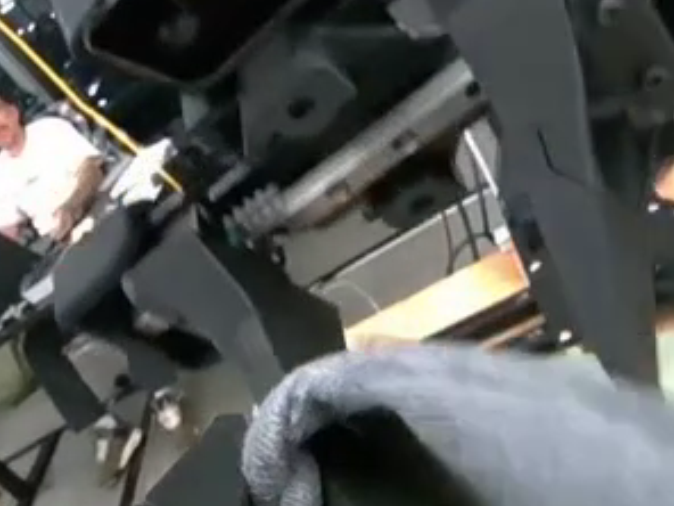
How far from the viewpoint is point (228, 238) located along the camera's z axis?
0.201 meters

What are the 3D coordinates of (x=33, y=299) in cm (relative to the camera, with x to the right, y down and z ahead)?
(-90.1, 13.4, 207.1)

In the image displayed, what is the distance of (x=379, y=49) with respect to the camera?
0.618 feet

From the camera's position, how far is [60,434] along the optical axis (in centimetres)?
331.2

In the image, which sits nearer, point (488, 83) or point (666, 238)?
point (488, 83)

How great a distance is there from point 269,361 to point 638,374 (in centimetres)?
8.0

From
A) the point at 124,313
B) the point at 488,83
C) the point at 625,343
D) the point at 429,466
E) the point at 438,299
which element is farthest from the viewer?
the point at 438,299

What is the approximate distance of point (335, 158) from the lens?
204 mm

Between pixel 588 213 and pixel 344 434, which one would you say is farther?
pixel 588 213

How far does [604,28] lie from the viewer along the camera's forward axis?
160 mm

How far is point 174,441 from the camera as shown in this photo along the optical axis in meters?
2.660

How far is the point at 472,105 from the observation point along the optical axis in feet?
0.626

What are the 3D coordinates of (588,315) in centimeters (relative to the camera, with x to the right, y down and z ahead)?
(4.4, 1.2, 14.2)

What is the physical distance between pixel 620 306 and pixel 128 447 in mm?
2865

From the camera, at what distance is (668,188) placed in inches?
29.09

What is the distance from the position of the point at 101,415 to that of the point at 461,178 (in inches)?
114.89

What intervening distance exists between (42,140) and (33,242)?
2.042 feet

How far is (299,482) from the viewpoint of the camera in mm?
85

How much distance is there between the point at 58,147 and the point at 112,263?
2.932 metres

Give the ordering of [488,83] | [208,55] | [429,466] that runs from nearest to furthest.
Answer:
[429,466] < [488,83] < [208,55]

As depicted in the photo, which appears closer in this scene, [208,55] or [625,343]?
[625,343]

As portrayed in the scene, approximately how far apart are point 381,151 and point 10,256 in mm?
2372

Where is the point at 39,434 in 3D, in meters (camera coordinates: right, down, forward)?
(-1.464, 0.890, 3.401)
